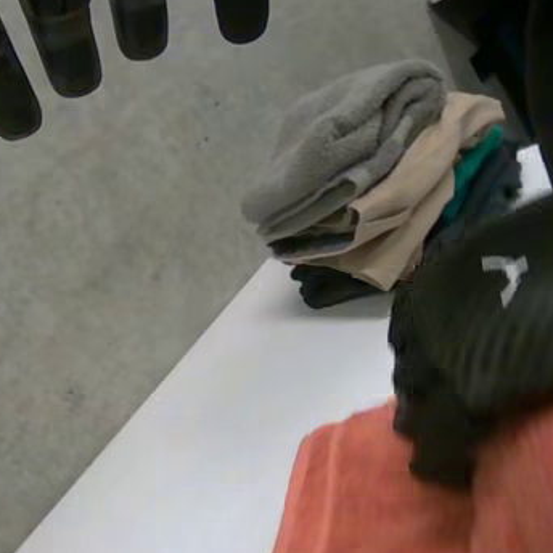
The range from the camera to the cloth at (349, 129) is 56.2 centimeters.
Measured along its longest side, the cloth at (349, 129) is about 23.5 centimeters.
